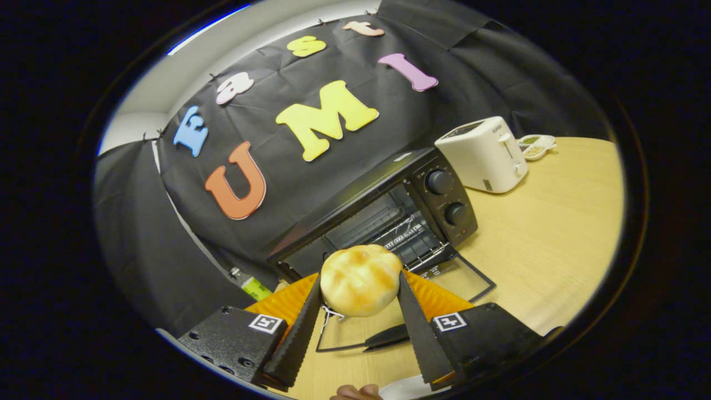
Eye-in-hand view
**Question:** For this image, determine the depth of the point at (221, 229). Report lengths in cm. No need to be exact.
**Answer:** Maybe 65 cm.

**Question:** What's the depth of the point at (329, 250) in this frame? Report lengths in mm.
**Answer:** Roughly 417 mm.

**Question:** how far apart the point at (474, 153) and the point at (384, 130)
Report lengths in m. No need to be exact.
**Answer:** Close to 0.39 m.

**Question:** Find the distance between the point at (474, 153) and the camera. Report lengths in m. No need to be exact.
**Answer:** 0.30 m from the camera.

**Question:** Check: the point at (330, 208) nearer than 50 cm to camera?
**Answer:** Yes.

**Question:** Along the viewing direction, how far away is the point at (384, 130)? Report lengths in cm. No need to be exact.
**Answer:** Its depth is about 61 cm.

